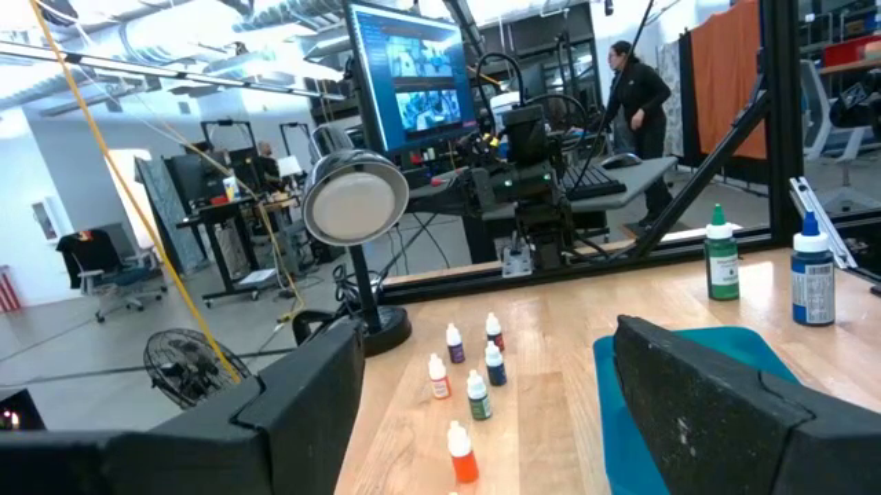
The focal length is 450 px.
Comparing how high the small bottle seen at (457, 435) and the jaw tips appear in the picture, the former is lower.
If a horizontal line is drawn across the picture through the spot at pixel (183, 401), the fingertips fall above it.
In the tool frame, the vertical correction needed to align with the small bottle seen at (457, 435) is 21 cm down.
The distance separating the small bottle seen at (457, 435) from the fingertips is 28 cm.
